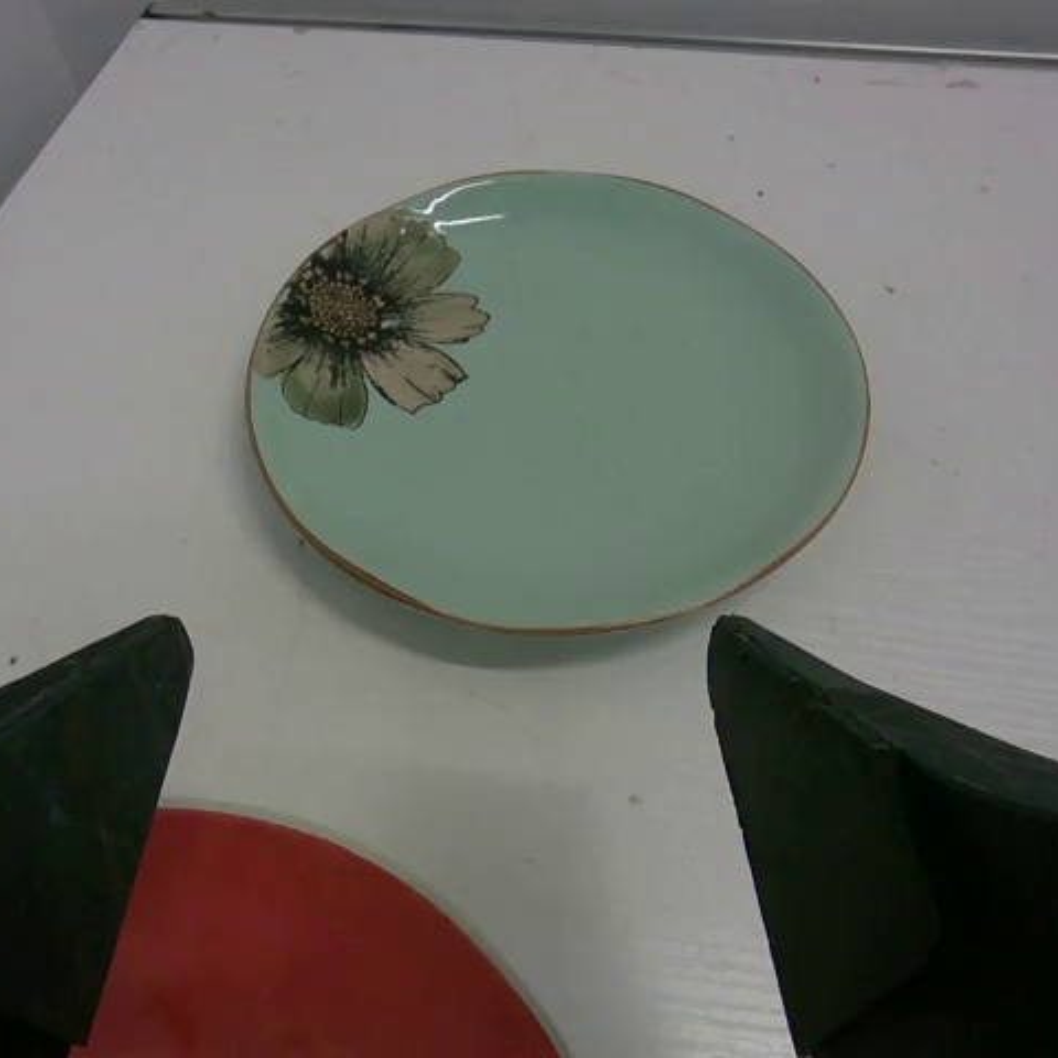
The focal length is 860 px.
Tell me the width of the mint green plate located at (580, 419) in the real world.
197 mm
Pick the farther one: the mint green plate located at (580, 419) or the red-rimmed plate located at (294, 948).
the mint green plate
